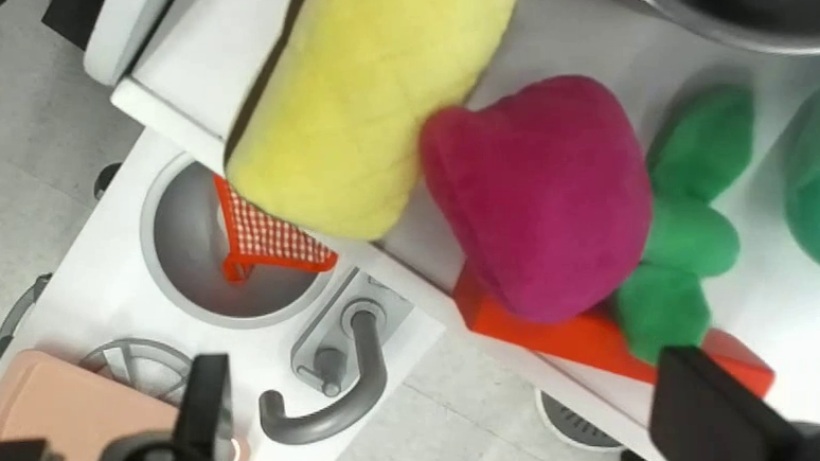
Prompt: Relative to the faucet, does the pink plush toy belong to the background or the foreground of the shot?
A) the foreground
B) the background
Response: A)

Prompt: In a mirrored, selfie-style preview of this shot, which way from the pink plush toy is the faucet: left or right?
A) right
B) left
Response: A)

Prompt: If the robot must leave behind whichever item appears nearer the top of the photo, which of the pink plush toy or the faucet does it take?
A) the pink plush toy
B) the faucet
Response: B)

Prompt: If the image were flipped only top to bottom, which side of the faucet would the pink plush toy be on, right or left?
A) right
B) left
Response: A)

